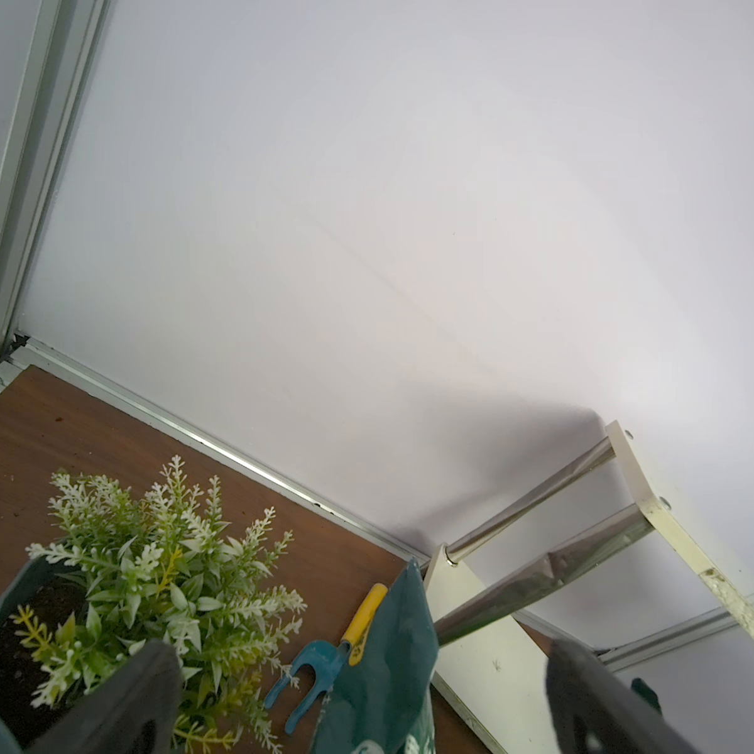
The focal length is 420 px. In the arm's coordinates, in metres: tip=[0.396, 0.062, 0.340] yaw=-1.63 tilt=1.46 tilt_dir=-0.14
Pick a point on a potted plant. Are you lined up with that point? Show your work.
Potted plant: at (144, 588)
Going straight down, the gripper lands: below the image
Error right in the image ≈ -0.025 m
Error up in the image ≈ 0.072 m
Image right, in the arm's axes = (cos(yaw), sin(yaw)) = (cos(-1.63), sin(-1.63)) = (-0.059, -0.998)
Image up, in the arm's axes = (-sin(yaw), cos(yaw)) = (0.998, -0.059)
Move = error right * image right + error up * image up = -0.025 * (-0.059, -0.998) + 0.072 * (0.998, -0.059) = (0.073, 0.021) m
Goal = tip + move = (0.396, 0.062) + (0.073, 0.021) = (0.469, 0.083) m
Distance to move = sqrt(0.073^2 + 0.021^2) = 0.076 m
Lined up (within 0.02 m)? 0.076 >= 0.02, so no
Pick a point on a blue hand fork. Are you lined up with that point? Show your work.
Blue hand fork: at (320, 658)
Going straight down, the gripper lands: below the image
Error right in the image ≈ 0.187 m
Error up in the image ≈ 0.164 m
Image right, in the arm's axes = (cos(yaw), sin(yaw)) = (cos(-1.63), sin(-1.63)) = (-0.059, -0.998)
Image up, in the arm's axes = (-sin(yaw), cos(yaw)) = (0.998, -0.059)
Move = error right * image right + error up * image up = 0.187 * (-0.059, -0.998) + 0.164 * (0.998, -0.059) = (0.153, -0.196) m
Goal = tip + move = (0.396, 0.062) + (0.153, -0.196) = (0.549, -0.134) m
Distance to move = sqrt(0.153^2 + (-0.196)^2) = 0.249 m
Lined up (within 0.02 m)? 0.249 >= 0.02, so no
